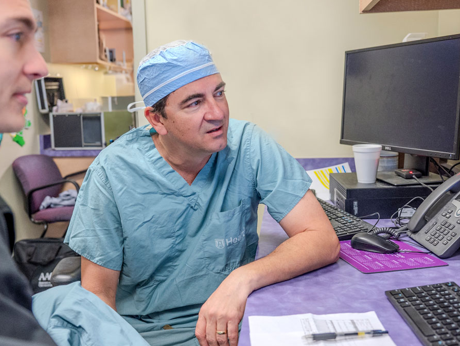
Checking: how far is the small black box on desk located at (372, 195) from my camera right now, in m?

around 1.632 metres

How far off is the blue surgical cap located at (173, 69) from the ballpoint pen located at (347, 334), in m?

around 0.776 metres

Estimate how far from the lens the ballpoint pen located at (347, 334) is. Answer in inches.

around 36.8 inches

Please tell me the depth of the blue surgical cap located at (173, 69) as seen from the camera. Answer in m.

around 1.442 metres

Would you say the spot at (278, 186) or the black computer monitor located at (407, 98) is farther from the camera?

the black computer monitor located at (407, 98)

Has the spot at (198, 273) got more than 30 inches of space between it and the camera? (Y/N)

Y

